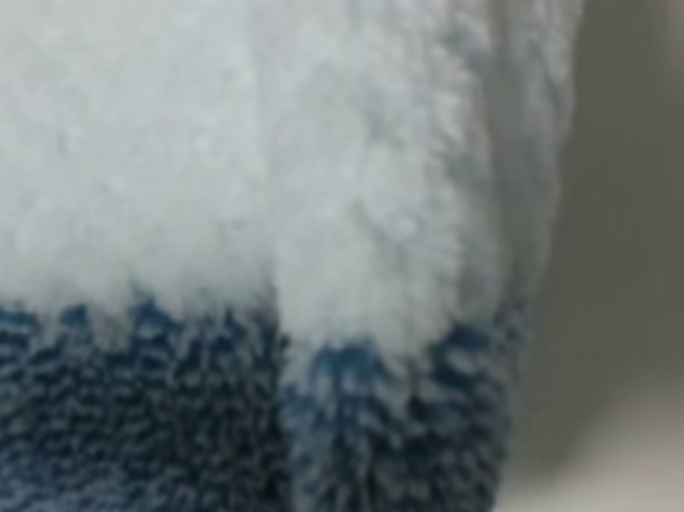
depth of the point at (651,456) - 0.158 meters
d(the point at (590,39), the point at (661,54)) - 0.009 meters
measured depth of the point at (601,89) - 0.143 meters
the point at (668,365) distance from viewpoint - 0.154 meters
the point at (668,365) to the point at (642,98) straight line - 0.038 meters
